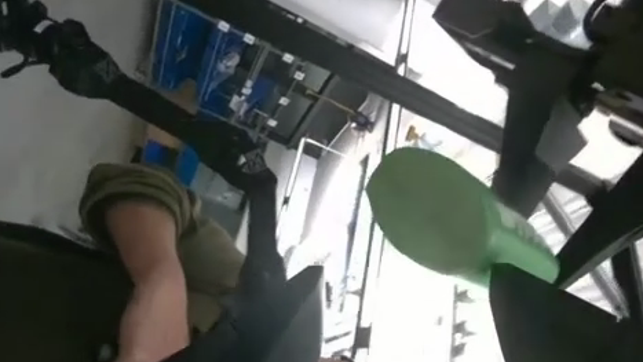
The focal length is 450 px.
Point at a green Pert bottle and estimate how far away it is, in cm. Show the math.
Position in the image: (446, 223)
Opposite edges: (431, 268), (491, 190)
Apparent size = √((491 - 431)² + (268 - 190)²) = 98 px
Actual size ≈ 2.3 cm
Depth = focal length · actual size / apparent size = 450 · 2.3 / 98 = 10.6 cm
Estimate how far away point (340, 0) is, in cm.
460.3
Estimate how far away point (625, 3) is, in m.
0.159
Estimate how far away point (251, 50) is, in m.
5.164
